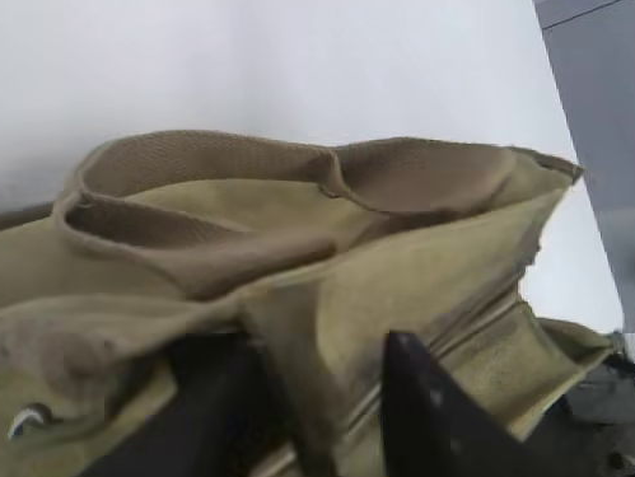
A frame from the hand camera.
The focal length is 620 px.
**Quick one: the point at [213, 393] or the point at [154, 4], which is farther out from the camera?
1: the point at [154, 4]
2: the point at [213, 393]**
1

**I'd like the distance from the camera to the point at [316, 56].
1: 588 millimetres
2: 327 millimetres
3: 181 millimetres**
2

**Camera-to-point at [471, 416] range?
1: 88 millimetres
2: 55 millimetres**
1

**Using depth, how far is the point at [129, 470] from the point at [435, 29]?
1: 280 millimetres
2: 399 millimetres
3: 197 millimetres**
2

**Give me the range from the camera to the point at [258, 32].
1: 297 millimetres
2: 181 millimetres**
1

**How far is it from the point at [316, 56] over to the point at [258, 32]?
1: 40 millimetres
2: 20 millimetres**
1

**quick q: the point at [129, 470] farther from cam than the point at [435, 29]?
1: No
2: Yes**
1

